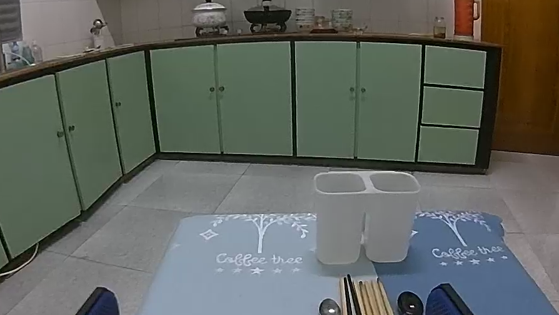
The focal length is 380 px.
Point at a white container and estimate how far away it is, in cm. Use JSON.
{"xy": [350, 205], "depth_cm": 52.1}
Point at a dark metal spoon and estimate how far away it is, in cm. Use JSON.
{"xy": [409, 304], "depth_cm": 45.3}
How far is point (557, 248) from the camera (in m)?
1.346
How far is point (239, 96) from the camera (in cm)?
227.0
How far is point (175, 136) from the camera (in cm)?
248.1
